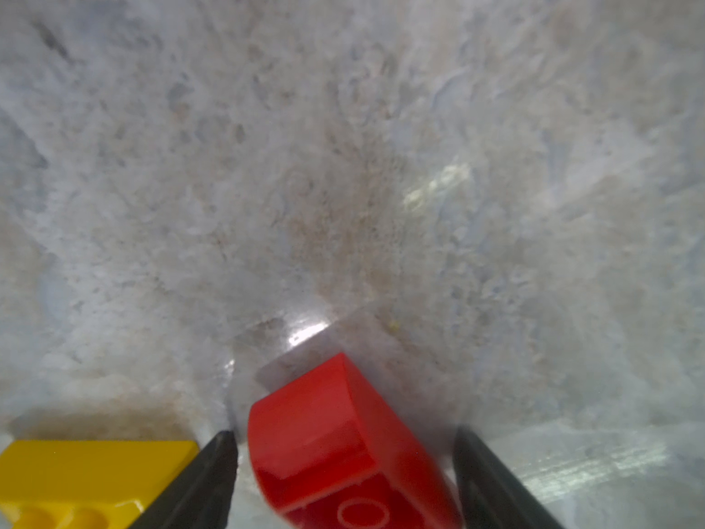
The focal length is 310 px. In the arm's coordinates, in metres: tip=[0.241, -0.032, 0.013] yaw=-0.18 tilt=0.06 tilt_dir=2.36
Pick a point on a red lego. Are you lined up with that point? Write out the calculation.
Red lego: pixel (346, 450)
Where the gripper would land: (343, 449)
Error right in the image ≈ 0.001 m
Error up in the image ≈ 0.023 m
Image right, in the arm's axes = (cos(yaw), sin(yaw)) = (cos(-0.18), sin(-0.18)) = (0.984, -0.179)
Image up, in the arm's axes = (-sin(yaw), cos(yaw)) = (0.179, 0.984)
Move = error right × image right + error up × image up = 0.001 × (0.984, -0.179) + 0.023 × (0.179, 0.984) = (0.005, 0.022) m
Target = tip + move = (0.241, -0.032) + (0.005, 0.022) = (0.246, -0.010) m
Distance to move = √(0.005² + 0.022²) = 0.023 m
Lined up (within 0.02 m)? 0.023 ≥ 0.02, so no
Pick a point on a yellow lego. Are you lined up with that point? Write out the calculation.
Yellow lego: pixel (85, 474)
Where the gripper would land: (343, 449)
Error right in the image ≈ -0.077 m
Error up in the image ≈ -0.005 m
Image right, in the arm's axes = (cos(yaw), sin(yaw)) = (cos(-0.18), sin(-0.18)) = (0.984, -0.179)
Image up, in the arm's axes = (-sin(yaw), cos(yaw)) = (0.179, 0.984)
Move = error right × image right + error up × image up = -0.077 × (0.984, -0.179) + (-0.005) × (0.179, 0.984) = (-0.077, 0.009) m
Target = tip + move = (0.241, -0.032) + (-0.077, 0.009) = (0.164, -0.023) m
Distance to move = √((-0.077)² + 0.009²) = 0.078 m
Lined up (within 0.02 m)? 0.078 ≥ 0.02, so no
